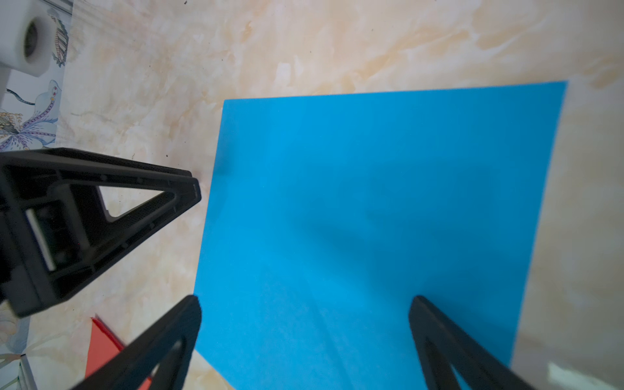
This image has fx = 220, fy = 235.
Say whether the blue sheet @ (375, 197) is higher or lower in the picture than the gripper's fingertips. higher
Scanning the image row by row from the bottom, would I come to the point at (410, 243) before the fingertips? no
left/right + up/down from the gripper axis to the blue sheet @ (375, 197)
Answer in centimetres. right by 3.4 and up by 3.6
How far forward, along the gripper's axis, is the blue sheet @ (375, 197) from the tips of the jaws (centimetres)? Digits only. 3.3
